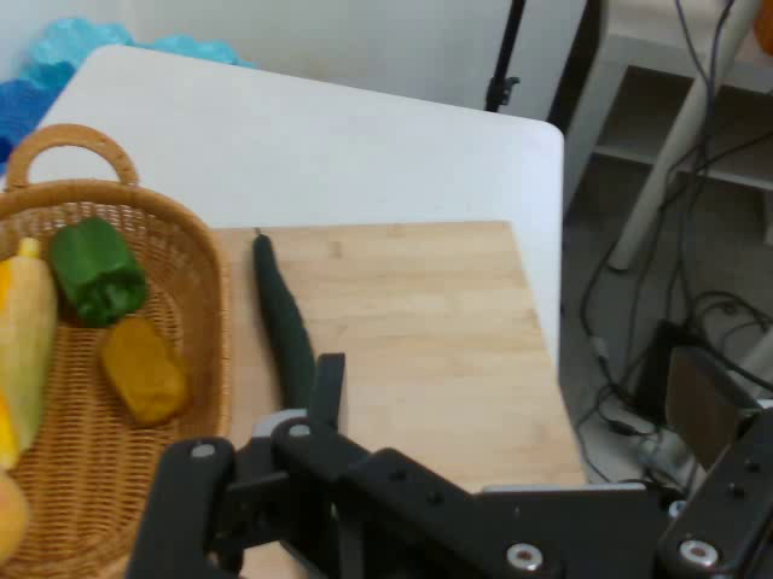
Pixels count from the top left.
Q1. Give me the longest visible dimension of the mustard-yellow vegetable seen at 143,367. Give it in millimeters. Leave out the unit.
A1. 88

